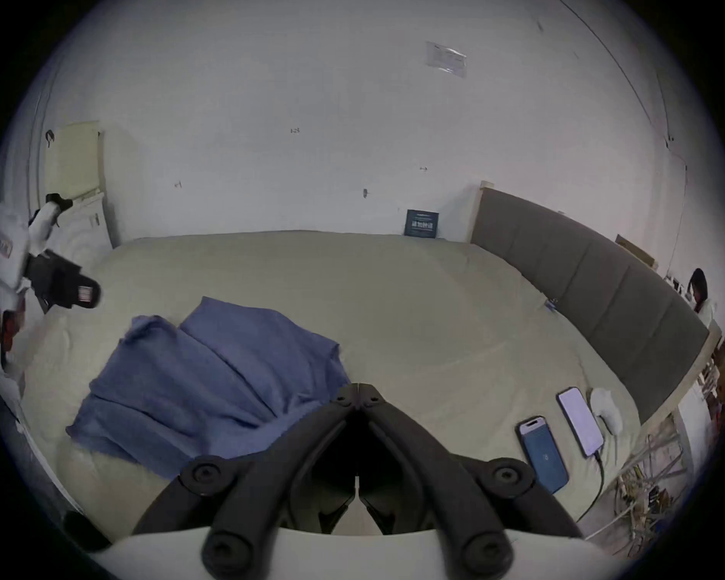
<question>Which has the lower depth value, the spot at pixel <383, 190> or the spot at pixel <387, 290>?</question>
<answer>The spot at pixel <387, 290></answer>
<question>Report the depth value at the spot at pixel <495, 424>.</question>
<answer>269 mm</answer>
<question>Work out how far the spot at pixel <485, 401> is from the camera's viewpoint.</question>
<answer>307 mm</answer>
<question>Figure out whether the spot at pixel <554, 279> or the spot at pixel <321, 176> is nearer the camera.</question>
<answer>The spot at pixel <554, 279></answer>
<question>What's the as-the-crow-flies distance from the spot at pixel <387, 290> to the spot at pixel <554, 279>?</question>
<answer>568 mm</answer>
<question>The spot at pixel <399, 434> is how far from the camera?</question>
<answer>64 mm</answer>
